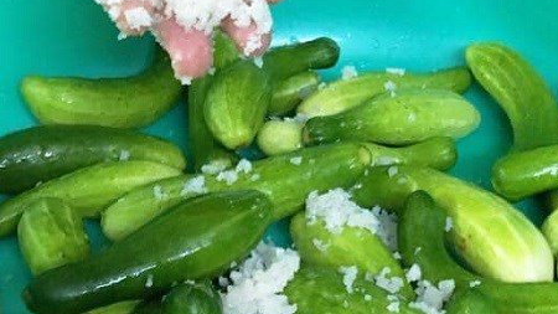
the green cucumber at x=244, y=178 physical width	1.0 inches.
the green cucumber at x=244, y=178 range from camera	26.1 inches.
